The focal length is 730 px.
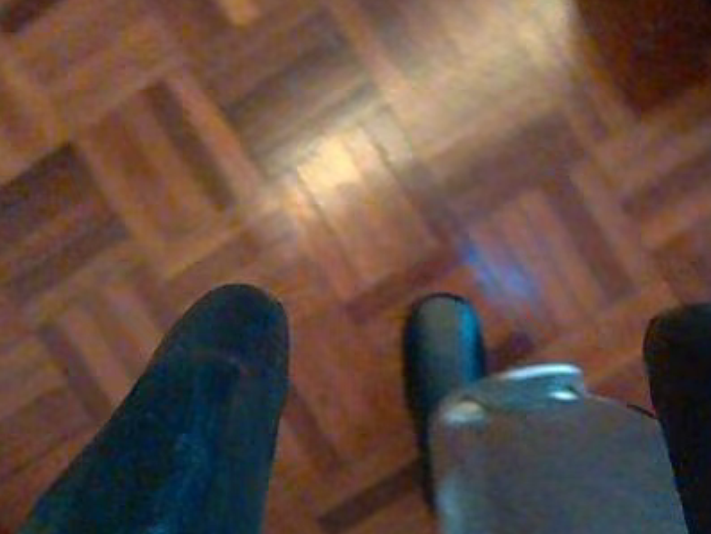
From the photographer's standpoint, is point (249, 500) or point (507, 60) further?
point (507, 60)

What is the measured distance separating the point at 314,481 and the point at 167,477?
1.977 feet

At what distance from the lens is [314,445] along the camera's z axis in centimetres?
63.7

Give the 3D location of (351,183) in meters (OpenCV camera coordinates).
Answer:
(-0.003, -0.072, 0.630)

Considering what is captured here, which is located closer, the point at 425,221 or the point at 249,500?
the point at 249,500

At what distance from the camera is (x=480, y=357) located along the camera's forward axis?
61.1 cm

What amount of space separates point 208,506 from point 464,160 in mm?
578

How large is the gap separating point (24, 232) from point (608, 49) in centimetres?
53.2

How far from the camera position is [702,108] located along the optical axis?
0.598 m

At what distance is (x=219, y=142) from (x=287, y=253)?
4.44 inches

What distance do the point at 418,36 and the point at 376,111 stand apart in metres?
0.073

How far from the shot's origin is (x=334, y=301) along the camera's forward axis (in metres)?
0.633

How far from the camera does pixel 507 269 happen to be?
61.8 cm

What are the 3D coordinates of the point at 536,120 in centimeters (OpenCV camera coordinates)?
(15.5, -12.6, 61.4)

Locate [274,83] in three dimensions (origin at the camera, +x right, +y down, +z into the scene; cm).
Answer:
(-6.9, -15.8, 63.5)

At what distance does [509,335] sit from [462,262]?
0.249 feet

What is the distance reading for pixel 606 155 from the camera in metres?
0.609

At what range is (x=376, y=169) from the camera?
0.628 m

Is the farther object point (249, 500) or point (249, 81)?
point (249, 81)

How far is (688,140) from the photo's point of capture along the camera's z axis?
1.970 feet

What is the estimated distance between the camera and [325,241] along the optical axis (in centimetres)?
63.3
